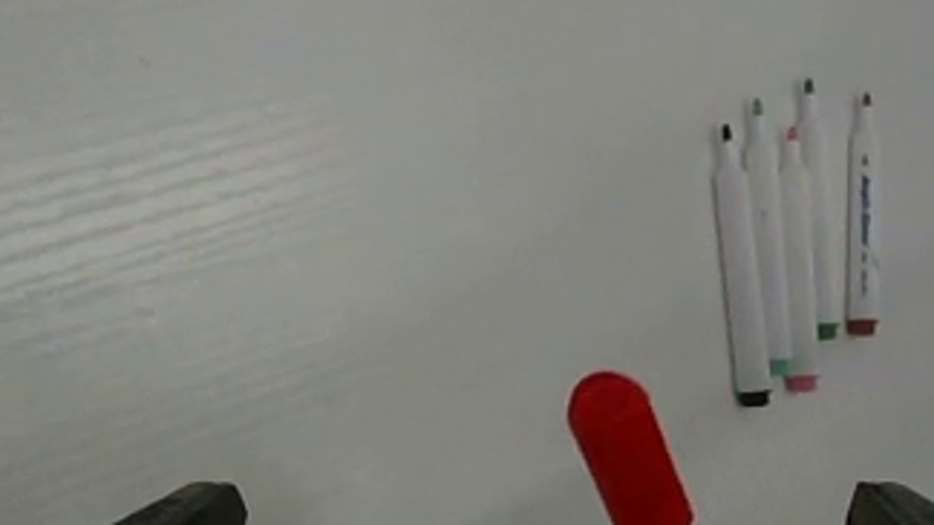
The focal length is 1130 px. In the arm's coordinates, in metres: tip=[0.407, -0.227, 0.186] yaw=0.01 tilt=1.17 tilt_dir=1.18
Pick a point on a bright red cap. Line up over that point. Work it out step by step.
Bright red cap: at (615, 425)
Spot straight below the gripper: (87, 509)
Error right in the picture ≈ 0.019 m
Error up in the picture ≈ 0.011 m
Picture right, in the arm's axes = (cos(yaw), sin(yaw)) = (cos(0.01), sin(0.01)) = (1.000, 0.010)
Picture up, in the arm's axes = (-sin(yaw), cos(yaw)) = (-0.010, 1.000)
Move = error right × picture right + error up × picture up = 0.019 × (1.000, 0.010) + 0.011 × (-0.010, 1.000) = (0.019, 0.011) m
Target = tip + move = (0.407, -0.227) + (0.019, 0.011) = (0.426, -0.216) m
Distance to move = √(0.019² + 0.011²) = 0.022 m
Lined up before moving (within 0.02 m)? 0.022 ≥ 0.02, so no
